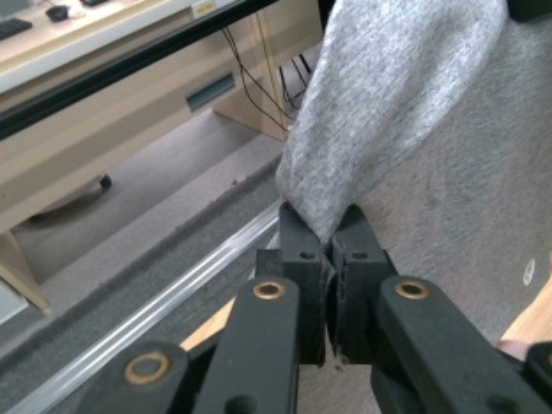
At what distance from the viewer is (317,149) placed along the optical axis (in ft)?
0.306

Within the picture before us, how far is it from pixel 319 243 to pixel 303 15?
1.649m

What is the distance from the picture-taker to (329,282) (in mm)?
89

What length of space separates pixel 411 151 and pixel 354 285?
44 mm

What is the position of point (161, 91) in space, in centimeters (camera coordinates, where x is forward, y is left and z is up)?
(128.3, 38.2, 38.8)

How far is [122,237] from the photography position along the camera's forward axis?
1480mm

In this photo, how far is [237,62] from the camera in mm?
1436

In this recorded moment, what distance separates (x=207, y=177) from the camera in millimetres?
1640

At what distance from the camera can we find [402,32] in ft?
0.293

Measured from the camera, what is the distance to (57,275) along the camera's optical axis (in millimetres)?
1406

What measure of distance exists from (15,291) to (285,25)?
1.336 m

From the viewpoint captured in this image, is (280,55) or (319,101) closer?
(319,101)

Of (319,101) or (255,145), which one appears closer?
(319,101)

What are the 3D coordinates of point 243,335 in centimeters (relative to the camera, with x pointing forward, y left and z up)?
(6.0, 0.5, -2.0)

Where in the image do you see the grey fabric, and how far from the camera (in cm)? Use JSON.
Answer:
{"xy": [397, 108], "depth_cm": 9.5}

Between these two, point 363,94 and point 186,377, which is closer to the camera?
point 186,377

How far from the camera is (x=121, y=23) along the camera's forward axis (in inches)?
42.30

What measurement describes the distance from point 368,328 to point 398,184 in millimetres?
58
